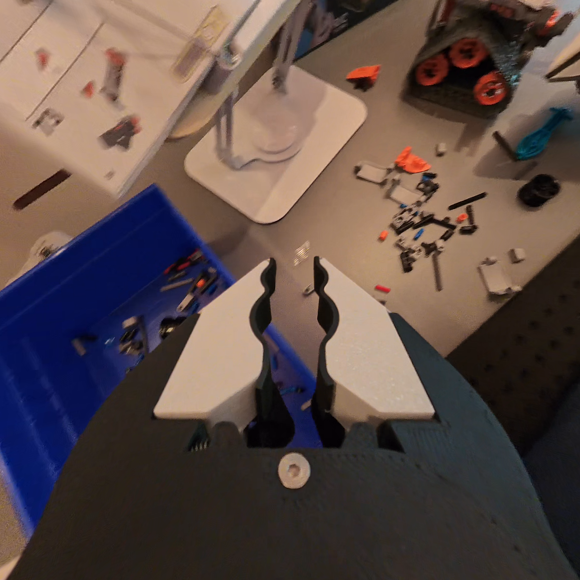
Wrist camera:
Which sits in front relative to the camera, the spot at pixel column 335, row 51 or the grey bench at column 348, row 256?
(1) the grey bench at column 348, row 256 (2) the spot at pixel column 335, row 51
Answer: 1
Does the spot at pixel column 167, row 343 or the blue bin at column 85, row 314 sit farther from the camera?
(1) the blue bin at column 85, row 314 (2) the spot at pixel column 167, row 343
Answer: 1
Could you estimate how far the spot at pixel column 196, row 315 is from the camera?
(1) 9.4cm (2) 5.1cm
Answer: 1
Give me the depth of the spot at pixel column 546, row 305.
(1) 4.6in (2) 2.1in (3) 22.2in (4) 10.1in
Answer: 4
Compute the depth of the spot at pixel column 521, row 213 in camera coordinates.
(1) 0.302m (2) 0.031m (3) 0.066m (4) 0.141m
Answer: 1
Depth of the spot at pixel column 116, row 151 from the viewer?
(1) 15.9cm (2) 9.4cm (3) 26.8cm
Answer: 1
